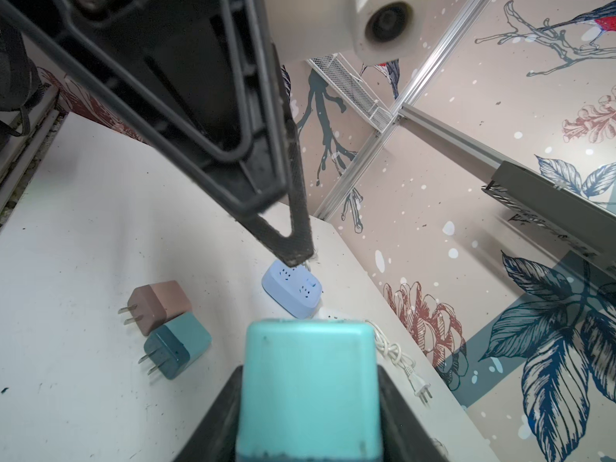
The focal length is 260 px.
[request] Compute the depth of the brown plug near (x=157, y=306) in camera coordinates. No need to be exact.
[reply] approximately 26 centimeters
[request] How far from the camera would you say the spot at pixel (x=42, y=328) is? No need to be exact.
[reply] approximately 22 centimeters
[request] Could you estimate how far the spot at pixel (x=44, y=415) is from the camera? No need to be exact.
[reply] approximately 18 centimeters
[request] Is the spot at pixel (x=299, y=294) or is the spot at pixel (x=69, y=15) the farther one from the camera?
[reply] the spot at pixel (x=299, y=294)
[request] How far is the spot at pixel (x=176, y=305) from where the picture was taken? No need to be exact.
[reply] approximately 27 centimeters
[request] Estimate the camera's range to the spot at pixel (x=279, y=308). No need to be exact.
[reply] approximately 41 centimeters
